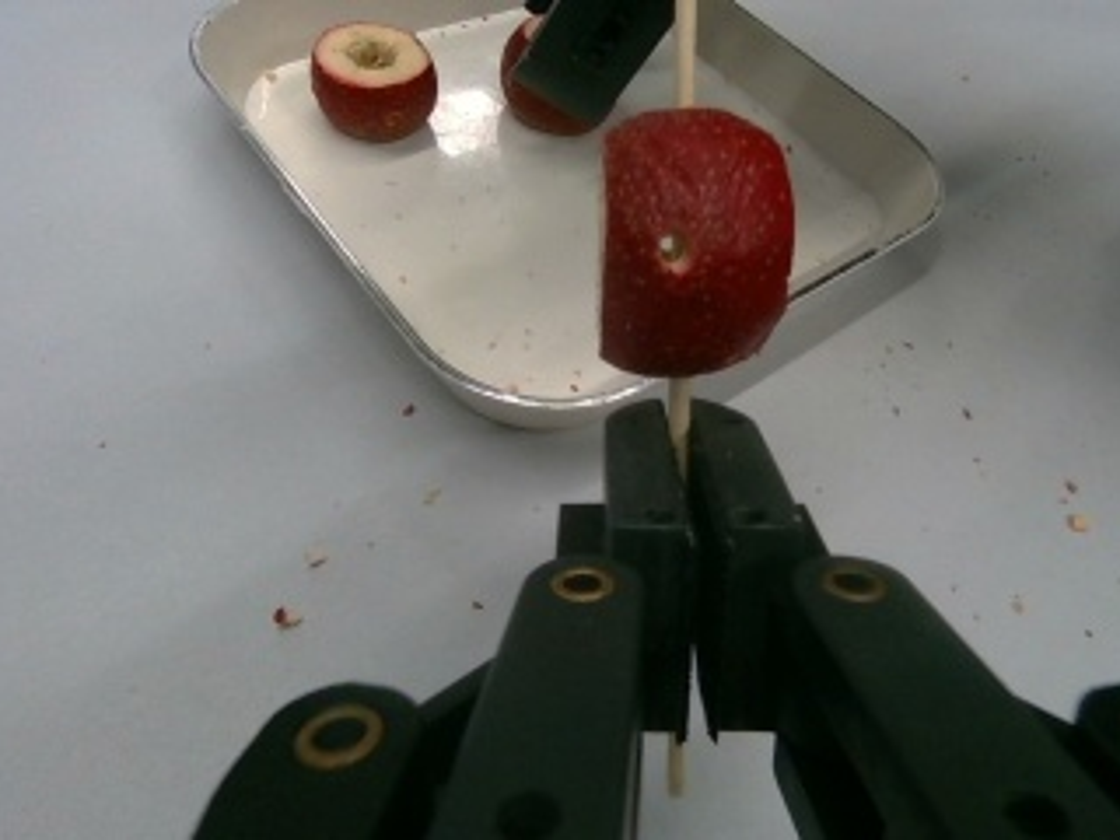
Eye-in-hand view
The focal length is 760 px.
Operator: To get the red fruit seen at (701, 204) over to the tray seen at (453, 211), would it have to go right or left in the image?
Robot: left
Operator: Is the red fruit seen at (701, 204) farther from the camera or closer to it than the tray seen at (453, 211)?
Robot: closer
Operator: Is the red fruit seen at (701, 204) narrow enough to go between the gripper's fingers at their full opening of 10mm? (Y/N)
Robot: N
